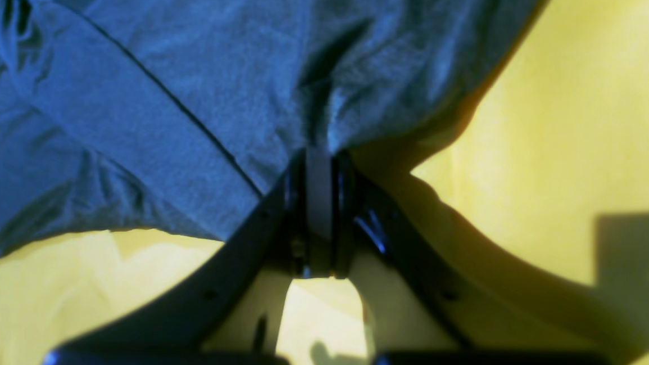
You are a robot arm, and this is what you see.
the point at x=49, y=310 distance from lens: 0.215 meters.
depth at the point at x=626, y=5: 0.095 meters.
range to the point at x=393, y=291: 0.070 meters.
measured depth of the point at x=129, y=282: 0.173 meters.
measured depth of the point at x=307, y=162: 0.097 meters.
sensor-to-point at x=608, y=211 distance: 0.092 meters.
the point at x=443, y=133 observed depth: 0.109 meters.
